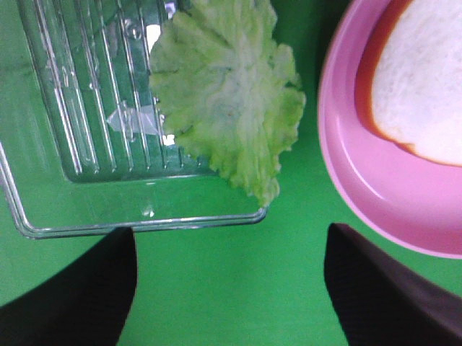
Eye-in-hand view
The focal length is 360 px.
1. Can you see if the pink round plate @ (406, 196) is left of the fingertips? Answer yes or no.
no
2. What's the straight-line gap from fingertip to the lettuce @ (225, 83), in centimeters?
10.0 centimeters
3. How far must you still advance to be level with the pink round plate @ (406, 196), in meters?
0.105 meters
